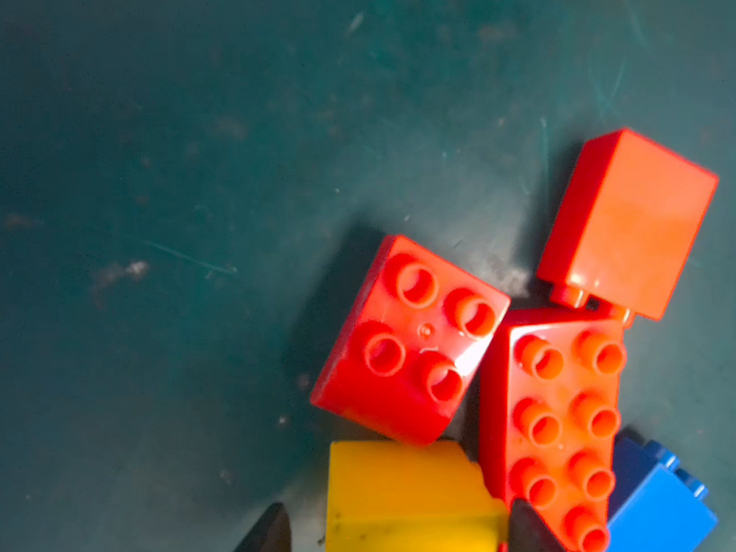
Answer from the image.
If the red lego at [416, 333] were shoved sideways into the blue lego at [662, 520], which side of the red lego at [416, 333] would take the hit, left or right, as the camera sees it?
right

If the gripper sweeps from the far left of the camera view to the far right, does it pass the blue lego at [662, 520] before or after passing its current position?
after

